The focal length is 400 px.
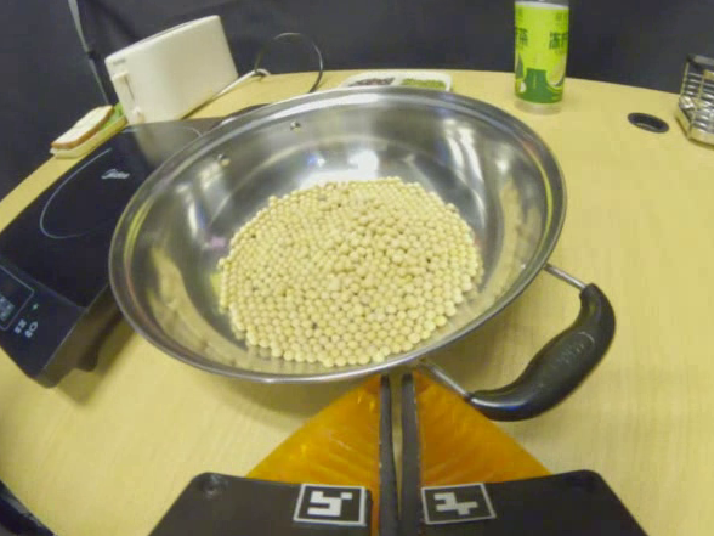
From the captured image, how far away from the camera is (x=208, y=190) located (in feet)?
0.915

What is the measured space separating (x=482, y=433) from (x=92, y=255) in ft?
0.932

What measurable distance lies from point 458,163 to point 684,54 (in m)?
0.634

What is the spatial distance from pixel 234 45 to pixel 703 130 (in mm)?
888

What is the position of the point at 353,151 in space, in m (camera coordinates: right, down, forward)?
(-0.003, -0.106, 0.300)

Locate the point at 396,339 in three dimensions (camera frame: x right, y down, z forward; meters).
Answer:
(0.020, 0.043, 0.202)

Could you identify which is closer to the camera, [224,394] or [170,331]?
[170,331]

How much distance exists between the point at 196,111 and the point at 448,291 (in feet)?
1.927

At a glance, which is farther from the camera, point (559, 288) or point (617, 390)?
point (559, 288)

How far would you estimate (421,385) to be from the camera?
13.9 centimetres

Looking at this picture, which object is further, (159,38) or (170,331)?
(159,38)

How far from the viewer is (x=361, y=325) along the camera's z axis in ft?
0.696

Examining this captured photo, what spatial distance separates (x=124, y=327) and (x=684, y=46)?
0.912 m

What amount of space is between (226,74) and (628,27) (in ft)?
2.464

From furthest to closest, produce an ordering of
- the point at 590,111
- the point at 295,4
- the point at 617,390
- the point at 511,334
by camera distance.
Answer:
1. the point at 295,4
2. the point at 590,111
3. the point at 511,334
4. the point at 617,390

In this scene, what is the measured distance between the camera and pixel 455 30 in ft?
1.857

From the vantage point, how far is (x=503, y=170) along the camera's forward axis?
230 mm

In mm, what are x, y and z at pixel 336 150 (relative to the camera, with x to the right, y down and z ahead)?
(-17, -108, 302)

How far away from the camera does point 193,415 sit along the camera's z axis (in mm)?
199

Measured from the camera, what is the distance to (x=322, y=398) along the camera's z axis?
199mm

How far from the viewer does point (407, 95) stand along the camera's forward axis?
274mm

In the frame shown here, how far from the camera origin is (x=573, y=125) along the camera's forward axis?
36.4 cm

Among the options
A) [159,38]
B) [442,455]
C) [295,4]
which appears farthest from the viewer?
[295,4]
